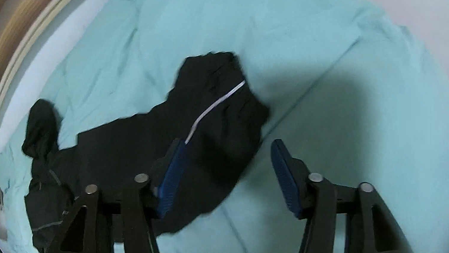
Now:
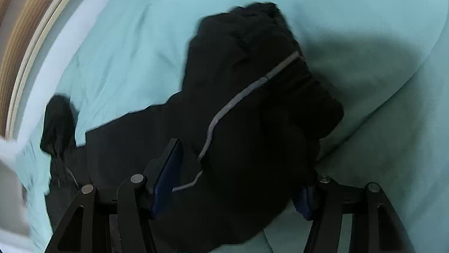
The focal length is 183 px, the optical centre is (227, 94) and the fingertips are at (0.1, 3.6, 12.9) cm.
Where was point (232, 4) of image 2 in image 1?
[206, 47]
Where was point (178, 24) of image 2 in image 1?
[163, 51]
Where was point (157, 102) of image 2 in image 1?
[141, 111]
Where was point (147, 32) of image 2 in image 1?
[136, 53]
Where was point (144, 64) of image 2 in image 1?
[132, 79]
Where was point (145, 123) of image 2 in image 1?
[132, 129]
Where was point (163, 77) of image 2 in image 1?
[147, 91]
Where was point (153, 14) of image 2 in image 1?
[142, 39]
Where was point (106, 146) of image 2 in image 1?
[96, 148]
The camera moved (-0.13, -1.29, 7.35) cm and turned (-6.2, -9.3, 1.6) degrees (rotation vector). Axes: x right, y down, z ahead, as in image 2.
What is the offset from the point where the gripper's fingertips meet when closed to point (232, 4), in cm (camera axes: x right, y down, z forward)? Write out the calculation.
Same point in image 1: (206, 47)
Lens distortion: too large to triangulate
Depth by eye: about 13.8 cm
Right of the camera: about 0.4 cm
Down from the camera: about -7.4 cm
Offset = (right, down, depth) - fingertips = (0.4, -7.4, 13.8) - (0.1, 3.6, 12.9) = (0.3, -11.0, 0.9) cm
Is that point where the fingertips would close? no
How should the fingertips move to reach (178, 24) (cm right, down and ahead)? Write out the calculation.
Same point in image 1: (163, 51)
Lens distortion: too large to triangulate
Depth by eye: about 19.5 cm
Right of the camera: about -5.7 cm
Down from the camera: about -8.1 cm
Offset = (right, down, depth) - fingertips = (-5.7, -8.1, 19.5) - (0.1, 3.6, 12.9) = (-5.8, -11.7, 6.6) cm
Is that point where the fingertips would close? no
